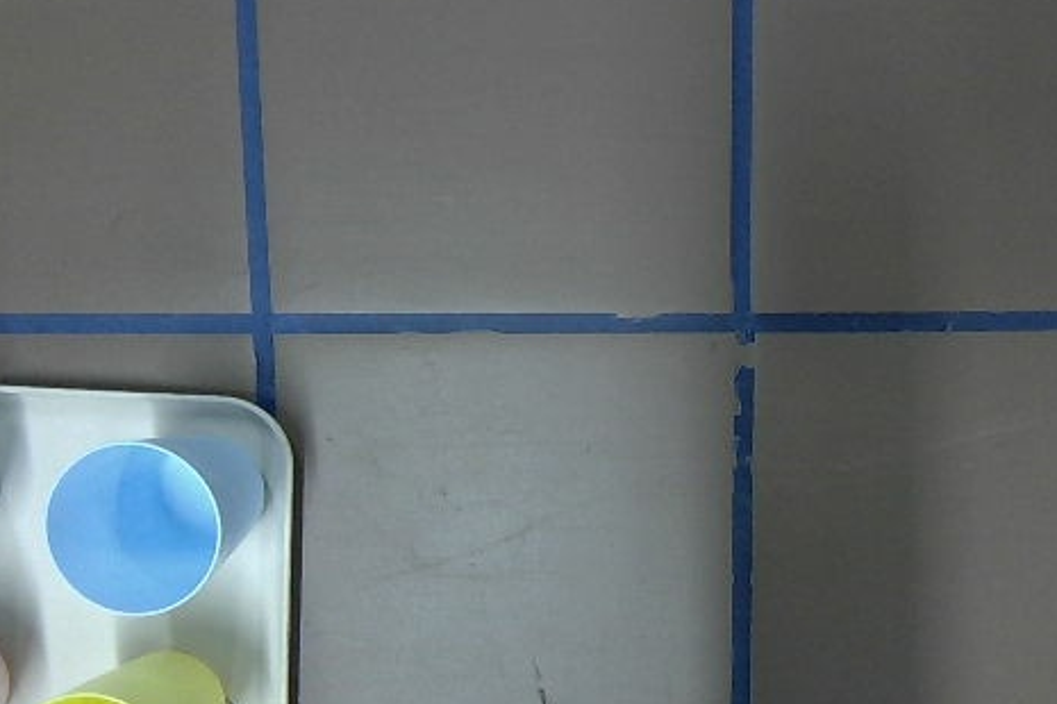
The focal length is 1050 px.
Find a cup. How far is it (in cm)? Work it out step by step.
Position in the image: (144, 514)
Opposite edges: (156, 441), (156, 612)
Span in pixels = 612 - 441 = 171 px
Real span ≈ 8.2 cm
Depth = focal length · real span / span in pixels = 1050 · 8.2 / 171 = 50.4 cm
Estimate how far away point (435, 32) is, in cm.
50.7
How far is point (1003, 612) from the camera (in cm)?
54.1
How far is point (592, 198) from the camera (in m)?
0.52
